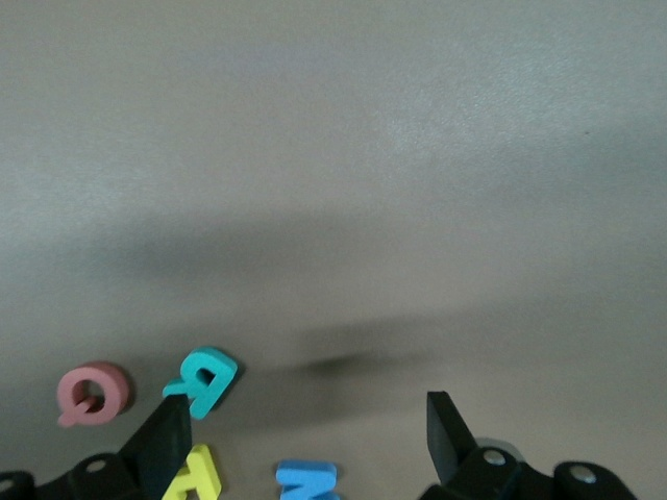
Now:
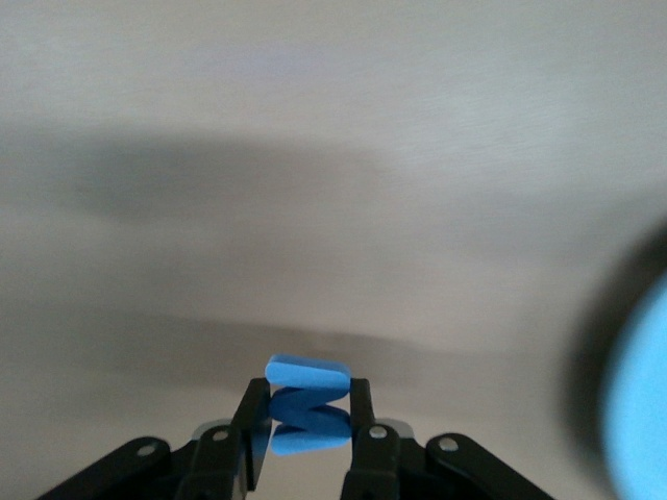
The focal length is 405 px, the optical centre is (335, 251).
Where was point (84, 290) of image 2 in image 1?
[345, 318]
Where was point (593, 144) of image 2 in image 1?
out of view
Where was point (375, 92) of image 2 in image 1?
[560, 70]
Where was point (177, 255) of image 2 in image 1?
[420, 263]
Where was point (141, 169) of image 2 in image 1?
[375, 197]
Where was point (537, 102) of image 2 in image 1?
out of view
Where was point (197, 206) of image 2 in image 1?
[429, 214]
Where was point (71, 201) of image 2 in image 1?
[321, 242]
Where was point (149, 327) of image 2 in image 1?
[407, 336]
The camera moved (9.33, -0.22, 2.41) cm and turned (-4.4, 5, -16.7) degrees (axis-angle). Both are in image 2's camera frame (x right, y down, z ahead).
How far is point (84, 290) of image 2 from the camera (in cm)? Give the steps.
In image 1: (345, 318)
Lens distortion: small
Without the rotation = (345, 318) rotated by (4.4, -5, 16.7) degrees = (295, 282)
Disparity in x = 295 - 84 = 211 px
Pixels from centre = 295 - 335 = -40 px
Depth = (focal length * move right - pixels from centre * move ahead) / disparity = (405 * 9.33 - (-40) * 2.41) / 211 = (3778.65 - (-96.4)) / 211 = 3875.05 / 211 = 18.4 cm
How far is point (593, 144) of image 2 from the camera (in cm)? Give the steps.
In image 1: out of view, so can't triangulate
Depth by eye: about 17.0 cm
